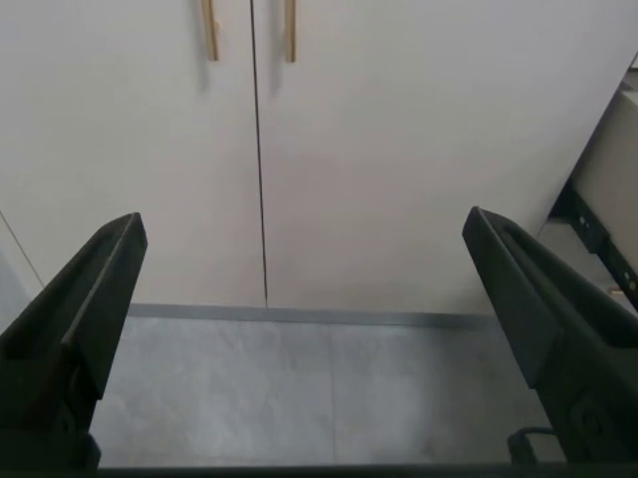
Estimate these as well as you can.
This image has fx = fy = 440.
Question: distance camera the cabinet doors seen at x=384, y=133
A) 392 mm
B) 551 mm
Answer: B)

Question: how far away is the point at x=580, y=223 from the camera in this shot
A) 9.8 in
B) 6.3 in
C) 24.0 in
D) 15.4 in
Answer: C)

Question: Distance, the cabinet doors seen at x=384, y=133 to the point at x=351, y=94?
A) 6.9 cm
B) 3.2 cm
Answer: A)

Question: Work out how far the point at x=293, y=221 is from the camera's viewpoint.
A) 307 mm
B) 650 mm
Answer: B)

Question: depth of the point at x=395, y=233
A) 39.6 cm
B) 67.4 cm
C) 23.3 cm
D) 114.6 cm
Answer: B)

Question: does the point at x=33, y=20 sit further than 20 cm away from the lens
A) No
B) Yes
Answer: B)

